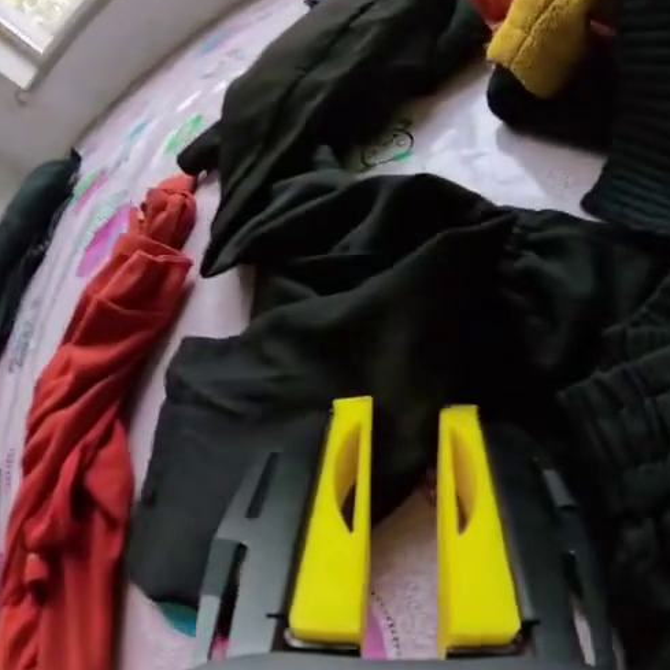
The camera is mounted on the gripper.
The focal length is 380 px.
Tell me if the spot at pixel 76,207 is nearer to the camera than 50 cm. Reply YES or NO. -> NO
What's the depth of the spot at pixel 187,185 in this frame in cm? Round it. -> 47
Tell me the distance between the camera and the spot at pixel 132,609. Report lengths in cm. Round it. -> 27
At what distance from the camera does the spot at pixel 117,173 appear in cm? Round it. -> 84
Which is the far one, the spot at pixel 93,132 or the spot at pixel 56,274? -> spot at pixel 93,132
For this image, determine the depth of the spot at pixel 165,87. Report lengths in cm. Round it. -> 110
Find the distance between the spot at pixel 76,207 and the spot at pixel 117,173. Report lengths in cm. Round it. -> 25
